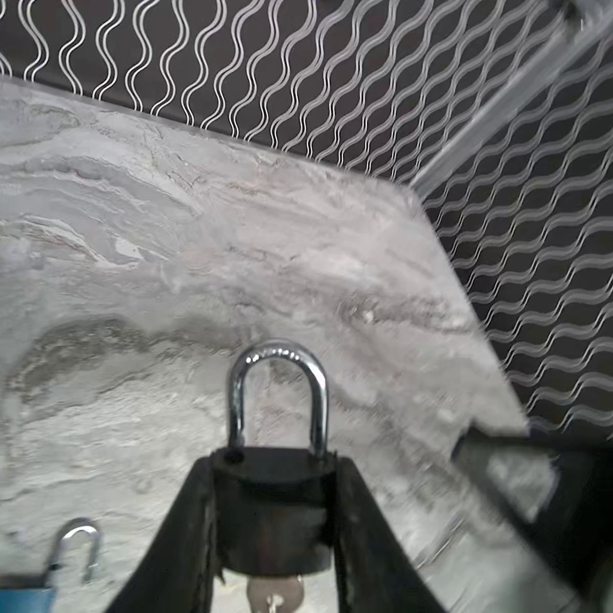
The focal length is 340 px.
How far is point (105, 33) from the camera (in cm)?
45.1
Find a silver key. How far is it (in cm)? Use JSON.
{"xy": [281, 588], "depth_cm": 8.5}
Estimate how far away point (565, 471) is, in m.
0.15
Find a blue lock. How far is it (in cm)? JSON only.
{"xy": [19, 588], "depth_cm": 23.9}
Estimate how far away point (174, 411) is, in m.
0.34
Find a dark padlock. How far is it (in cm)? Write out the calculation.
Position in the image: (274, 484)
Opposite edges: (211, 458), (335, 458)
Apparent size = 335 − 211 = 124 px
Real size ≈ 3.2 cm
Distance from the camera = focal length × real size / apparent size = 340 × 3.2 / 124 = 8.8 cm
